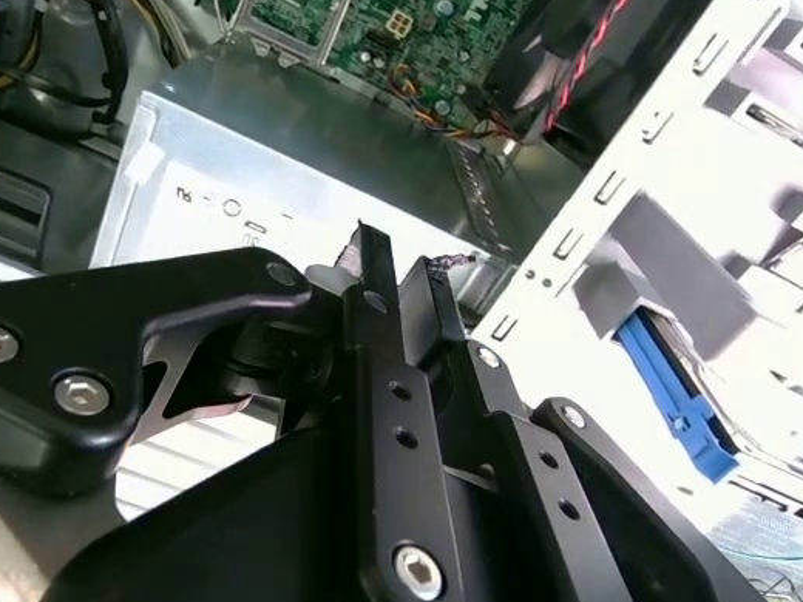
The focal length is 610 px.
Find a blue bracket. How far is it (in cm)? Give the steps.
Pixel: (681, 405)
Edges: (658, 409), (693, 386)
Apparent size = sqrt((693 - 658)^2 + (409 - 386)^2) = 42 px
Physical size: about 2.0 cm
Depth = focal length * physical size / apparent size = 610 * 2.0 / 42 = 29.0 cm
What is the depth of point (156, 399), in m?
0.09
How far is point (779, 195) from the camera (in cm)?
35.8
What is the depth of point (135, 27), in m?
0.32
